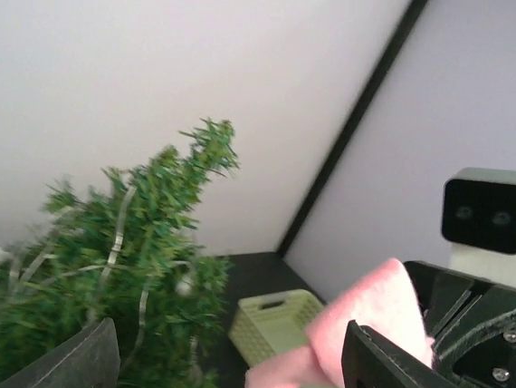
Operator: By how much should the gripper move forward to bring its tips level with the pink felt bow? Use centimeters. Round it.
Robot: 2
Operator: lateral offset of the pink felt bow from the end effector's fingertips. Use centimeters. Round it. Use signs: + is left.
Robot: -5
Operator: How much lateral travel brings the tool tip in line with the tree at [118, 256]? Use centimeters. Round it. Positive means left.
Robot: +7
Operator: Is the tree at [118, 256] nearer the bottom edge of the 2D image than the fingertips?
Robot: no
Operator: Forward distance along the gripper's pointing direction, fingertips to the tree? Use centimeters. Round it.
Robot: 12
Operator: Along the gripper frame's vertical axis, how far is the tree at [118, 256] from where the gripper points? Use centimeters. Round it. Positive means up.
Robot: -4
